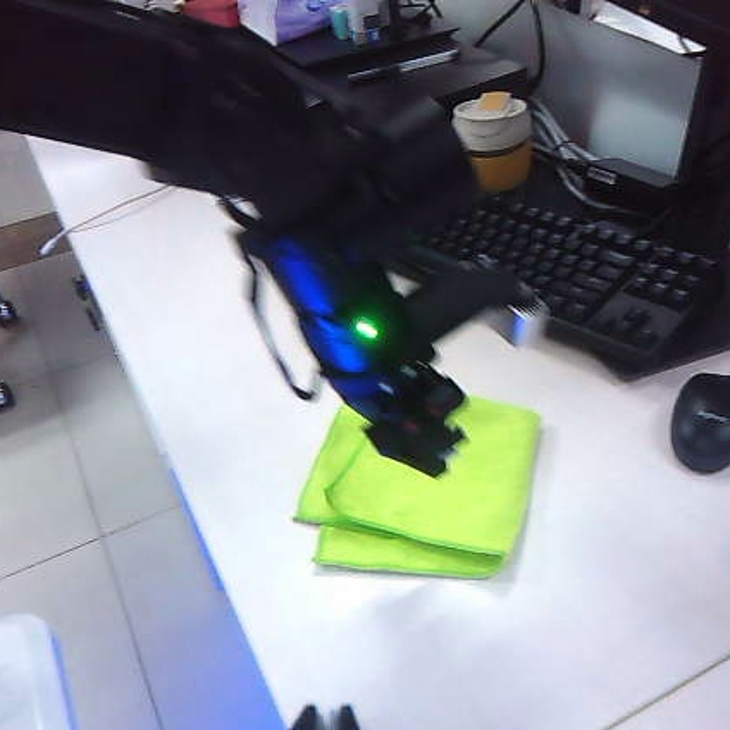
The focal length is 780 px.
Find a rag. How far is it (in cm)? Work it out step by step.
Position in the image: (424, 491)
Edges: (308, 476), (531, 492)
Apparent span = √((531 − 308)² + (492 − 476)²) = 224 px
Actual span ≈ 17.2 cm
Depth = focal length × actual span ÷ apparent span = 780 × 17.2 ÷ 224 = 59.9 cm
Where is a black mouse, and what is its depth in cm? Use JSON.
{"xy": [717, 419], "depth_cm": 59.1}
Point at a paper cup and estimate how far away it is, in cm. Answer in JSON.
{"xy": [493, 140], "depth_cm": 82.4}
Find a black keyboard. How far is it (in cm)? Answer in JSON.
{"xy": [587, 266], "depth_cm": 73.4}
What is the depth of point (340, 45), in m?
0.992
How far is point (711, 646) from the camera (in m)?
0.492
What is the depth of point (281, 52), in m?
1.002
